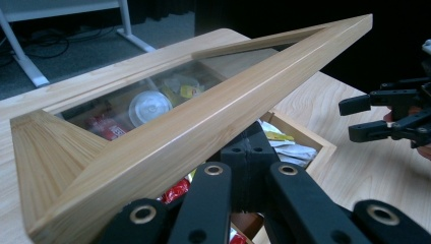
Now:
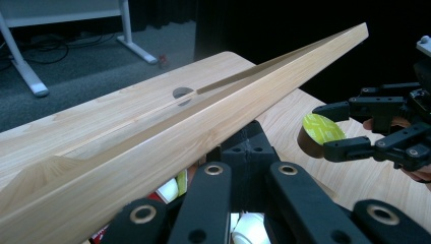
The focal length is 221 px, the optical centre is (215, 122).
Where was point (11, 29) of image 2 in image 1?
[11, 24]
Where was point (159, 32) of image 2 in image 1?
[158, 23]
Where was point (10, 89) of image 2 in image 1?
[13, 84]
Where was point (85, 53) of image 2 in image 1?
[86, 46]
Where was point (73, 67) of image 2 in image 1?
[74, 60]
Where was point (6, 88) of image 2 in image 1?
[9, 83]
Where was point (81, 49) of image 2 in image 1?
[82, 43]
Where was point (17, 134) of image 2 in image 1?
[11, 104]
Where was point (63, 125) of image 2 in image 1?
[57, 95]
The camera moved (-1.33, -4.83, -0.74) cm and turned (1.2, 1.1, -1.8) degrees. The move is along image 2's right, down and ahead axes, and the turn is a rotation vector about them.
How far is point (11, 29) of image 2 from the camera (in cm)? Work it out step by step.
Match in image 1: (11, 24)
Lens distortion: small
Without the rotation = (11, 24) rotated by (-1.2, -1.1, 1.8) degrees = (8, 21)
Parallax in y = 21 - 29 = -8 px, too small to triangulate
Estimated depth ≈ 163.0 cm
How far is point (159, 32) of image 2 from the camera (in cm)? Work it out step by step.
Match in image 1: (158, 23)
Lens distortion: small
Without the rotation = (158, 23) rotated by (-1.2, -1.1, 1.8) degrees = (157, 26)
Parallax in y = 26 - 32 = -6 px, too small to triangulate
Estimated depth ≈ 221.3 cm
